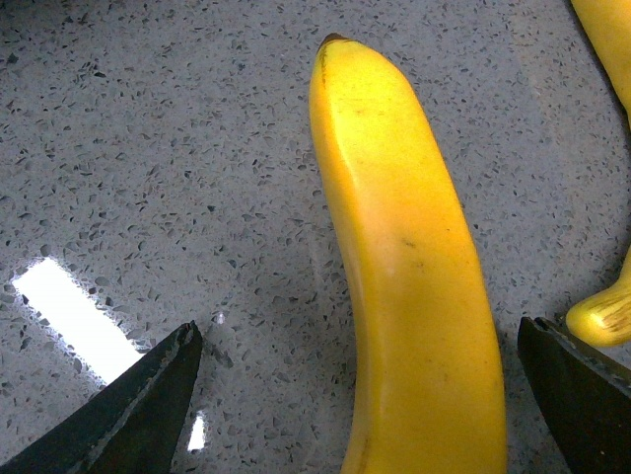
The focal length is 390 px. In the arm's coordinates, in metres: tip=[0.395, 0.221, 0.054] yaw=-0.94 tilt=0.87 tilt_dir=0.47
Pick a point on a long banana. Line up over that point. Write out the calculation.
Long banana: at (598, 320)
Where the gripper would land: (346, 329)
Offset right in the image ≈ 0.079 m
Offset up in the image ≈ 0.005 m
Image right, in the arm's axes = (cos(yaw), sin(yaw)) = (cos(-0.94), sin(-0.94)) = (0.590, -0.808)
Image up, in the arm's axes = (-sin(yaw), cos(yaw)) = (0.808, 0.590)
Move = offset right × image right + offset up × image up = 0.079 × (0.590, -0.808) + 0.005 × (0.808, 0.590) = (0.051, -0.061) m
Target = tip + move = (0.395, 0.221) + (0.051, -0.061) = (0.446, 0.160) m
Length of the move = √(0.051² + (-0.061)²) = 0.080 m
Lined up to begin with (within 0.02 m)? 0.080 ≥ 0.02, so no
